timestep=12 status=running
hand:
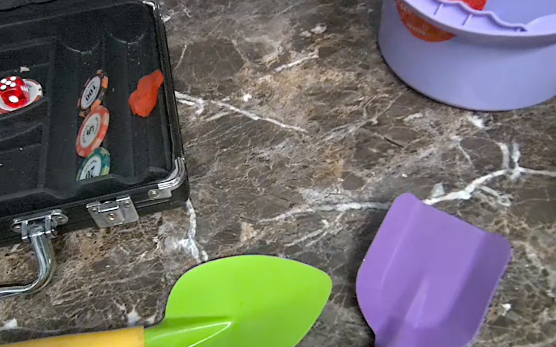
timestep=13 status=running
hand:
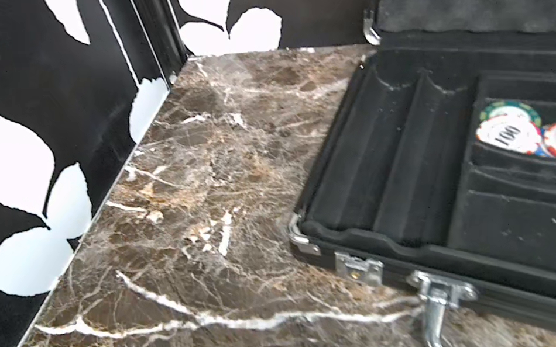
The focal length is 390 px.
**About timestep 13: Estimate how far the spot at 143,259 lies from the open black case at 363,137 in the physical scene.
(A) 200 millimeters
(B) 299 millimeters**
A

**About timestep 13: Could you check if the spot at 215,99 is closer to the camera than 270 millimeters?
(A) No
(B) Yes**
A

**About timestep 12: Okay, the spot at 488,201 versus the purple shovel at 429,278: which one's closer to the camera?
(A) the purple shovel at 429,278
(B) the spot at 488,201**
A

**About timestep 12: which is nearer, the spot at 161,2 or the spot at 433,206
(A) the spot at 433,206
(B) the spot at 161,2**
A

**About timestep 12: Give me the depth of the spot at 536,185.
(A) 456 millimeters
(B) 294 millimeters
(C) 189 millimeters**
B

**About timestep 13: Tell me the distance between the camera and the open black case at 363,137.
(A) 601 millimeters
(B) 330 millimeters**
B

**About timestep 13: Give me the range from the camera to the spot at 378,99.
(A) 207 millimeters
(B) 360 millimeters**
B

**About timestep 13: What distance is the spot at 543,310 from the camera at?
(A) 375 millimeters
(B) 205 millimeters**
B

